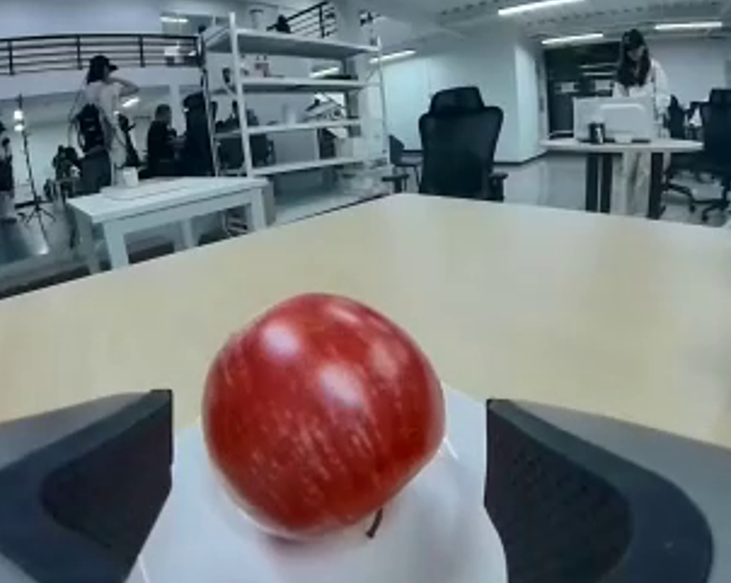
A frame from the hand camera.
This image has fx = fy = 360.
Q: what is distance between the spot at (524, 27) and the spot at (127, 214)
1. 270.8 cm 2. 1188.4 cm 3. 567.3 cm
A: 3.
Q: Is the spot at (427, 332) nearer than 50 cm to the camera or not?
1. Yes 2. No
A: 1.
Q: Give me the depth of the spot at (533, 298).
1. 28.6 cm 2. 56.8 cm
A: 1.
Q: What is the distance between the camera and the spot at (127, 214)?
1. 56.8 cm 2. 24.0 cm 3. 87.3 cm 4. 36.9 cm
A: 3.
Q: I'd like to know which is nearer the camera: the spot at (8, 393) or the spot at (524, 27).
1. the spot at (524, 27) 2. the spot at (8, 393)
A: 2.
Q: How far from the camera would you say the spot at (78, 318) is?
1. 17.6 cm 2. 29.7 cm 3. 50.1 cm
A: 2.
